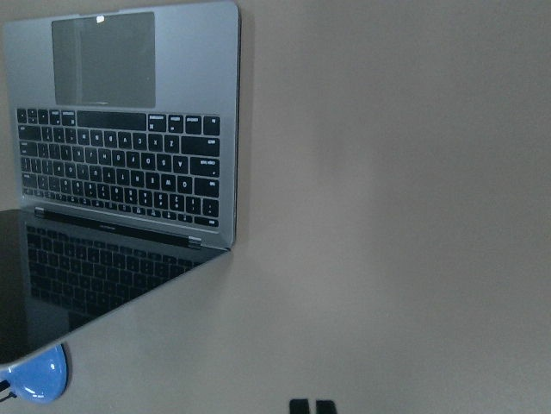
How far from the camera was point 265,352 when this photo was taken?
1.236 ft

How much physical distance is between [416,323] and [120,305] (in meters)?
0.218

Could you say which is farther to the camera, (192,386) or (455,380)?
(192,386)

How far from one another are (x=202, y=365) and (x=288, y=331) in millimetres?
114

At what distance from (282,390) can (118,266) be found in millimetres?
191

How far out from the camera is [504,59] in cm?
25.8

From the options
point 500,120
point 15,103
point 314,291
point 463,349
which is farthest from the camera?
point 15,103

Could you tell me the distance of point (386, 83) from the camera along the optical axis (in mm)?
291

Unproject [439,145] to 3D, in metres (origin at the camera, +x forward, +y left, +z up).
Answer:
(0.283, -0.116, 0.043)

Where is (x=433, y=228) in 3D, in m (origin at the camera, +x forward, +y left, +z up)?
(0.295, -0.116, -0.017)

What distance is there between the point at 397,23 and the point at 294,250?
0.630 ft

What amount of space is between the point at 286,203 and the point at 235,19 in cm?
15.6

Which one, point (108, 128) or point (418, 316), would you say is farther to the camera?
point (108, 128)

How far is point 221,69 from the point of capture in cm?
33.6

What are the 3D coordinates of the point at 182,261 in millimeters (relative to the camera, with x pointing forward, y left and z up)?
(328, 78, -46)

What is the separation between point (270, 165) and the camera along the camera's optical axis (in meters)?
0.341

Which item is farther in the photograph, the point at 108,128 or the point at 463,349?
the point at 108,128

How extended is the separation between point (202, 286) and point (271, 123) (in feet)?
0.574

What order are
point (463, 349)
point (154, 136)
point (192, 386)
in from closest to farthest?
point (463, 349) → point (154, 136) → point (192, 386)

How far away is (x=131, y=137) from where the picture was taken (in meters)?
0.388

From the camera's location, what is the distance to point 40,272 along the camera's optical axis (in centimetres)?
29.5

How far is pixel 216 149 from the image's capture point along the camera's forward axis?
1.149 feet

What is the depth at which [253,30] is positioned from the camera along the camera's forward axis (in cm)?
32.6
